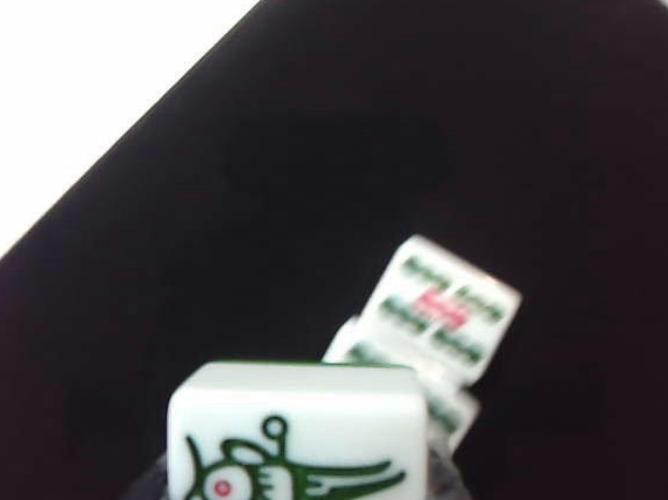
If I'm looking through this camera, how far away is the surface at <314, 245>?
=> The depth is 20 cm.
Estimate the distance between the camera and the surface at <248, 149>.
=> That's 21 cm.
What depth would a depth sensor at the camera report for the surface at <335, 151>?
=> Depth: 21 cm.
Compute the norm of the vector from the surface at <472, 485> to the surface at <238, 216>.
=> Around 13 cm.
Determine whether the surface at <142, 107> is positioned at a distance of less than 16 cm from the camera. (Y/N)
=> N.
How far are the surface at <254, 166> and the surface at <335, 151> from each other?
=> Approximately 3 cm.
Tell me if the surface at <472, 485> is nearer to the camera than 45 cm. (Y/N)
=> Y.
